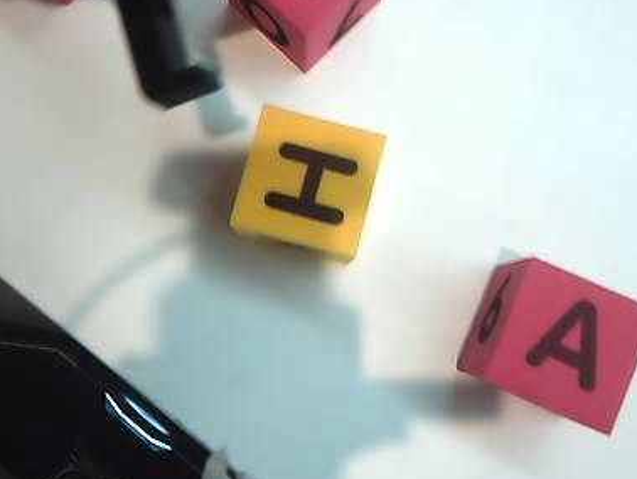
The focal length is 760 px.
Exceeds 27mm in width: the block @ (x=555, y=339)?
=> Yes.
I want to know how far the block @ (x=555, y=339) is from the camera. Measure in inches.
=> 11.2in.
